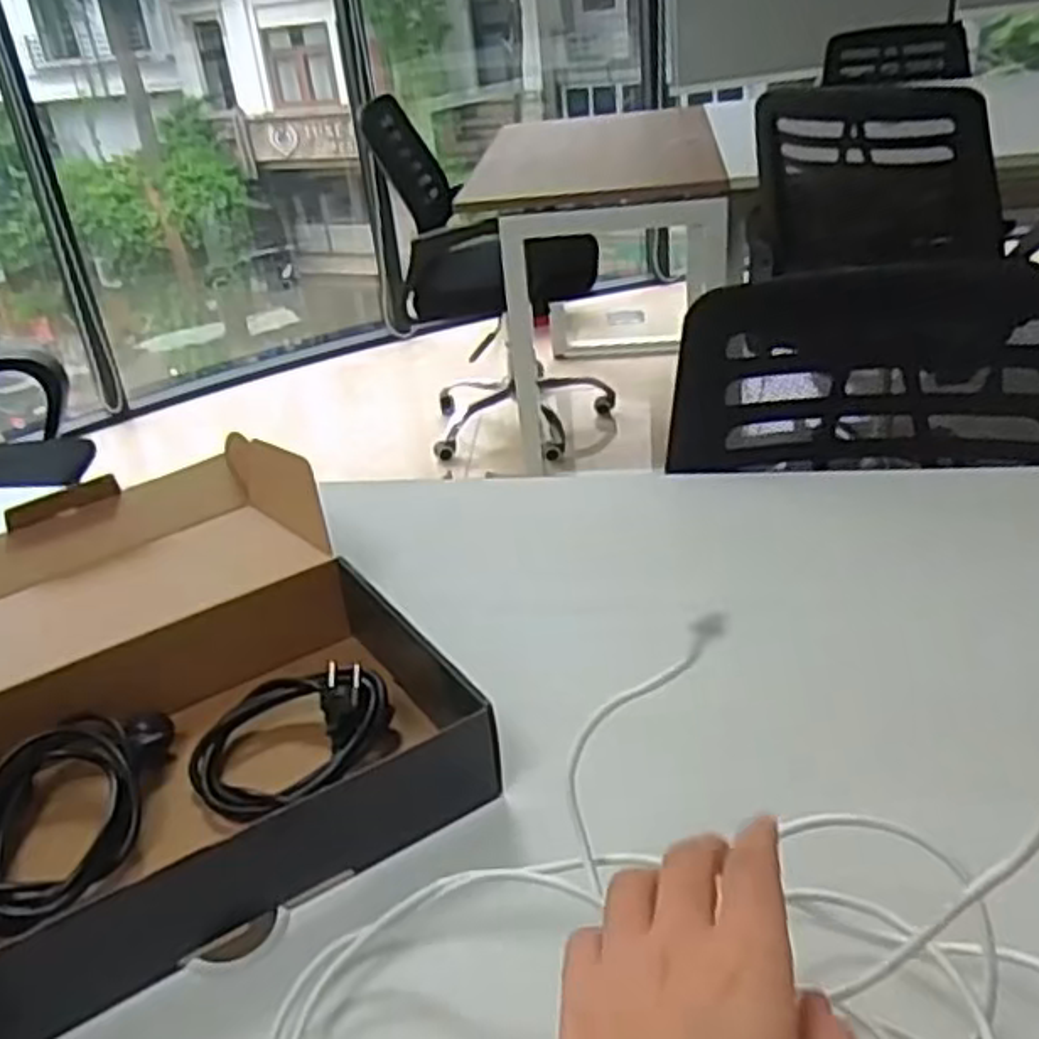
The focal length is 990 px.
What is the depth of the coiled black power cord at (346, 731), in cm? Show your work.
Endpoints: (191, 785), (386, 687)
Real size ≈ 15.3 cm
Apparent size = sqrt((386 - 191)^2 + (785 - 687)^2) = 218 px
Distance from the camera = focal length * real size / apparent size = 990 * 15.3 / 218 = 69.5 cm
